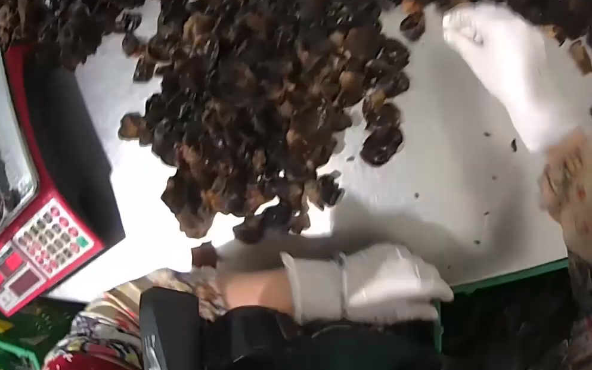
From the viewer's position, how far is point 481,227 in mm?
381

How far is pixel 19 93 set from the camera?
1.184 ft

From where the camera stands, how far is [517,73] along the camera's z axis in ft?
0.82

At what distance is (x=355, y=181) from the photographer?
0.40 metres

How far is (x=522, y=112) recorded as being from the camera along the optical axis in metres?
0.26

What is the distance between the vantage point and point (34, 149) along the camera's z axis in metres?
0.36

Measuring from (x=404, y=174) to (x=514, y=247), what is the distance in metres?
0.19

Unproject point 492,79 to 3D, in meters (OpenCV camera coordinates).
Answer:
(0.166, -0.087, 0.268)

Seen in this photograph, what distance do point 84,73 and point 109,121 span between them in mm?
95

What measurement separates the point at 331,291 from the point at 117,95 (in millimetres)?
365

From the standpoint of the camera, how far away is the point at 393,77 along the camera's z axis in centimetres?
36.8

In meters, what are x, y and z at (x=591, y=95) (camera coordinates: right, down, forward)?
(0.386, -0.107, 0.353)

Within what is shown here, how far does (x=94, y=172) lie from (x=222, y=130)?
202 mm

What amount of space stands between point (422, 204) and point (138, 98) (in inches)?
14.65

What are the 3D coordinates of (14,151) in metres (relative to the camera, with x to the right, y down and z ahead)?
(-0.341, -0.029, 0.343)

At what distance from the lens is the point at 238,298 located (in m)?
0.29

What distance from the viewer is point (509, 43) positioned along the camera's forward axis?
0.25 meters

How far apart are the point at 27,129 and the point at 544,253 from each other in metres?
0.69
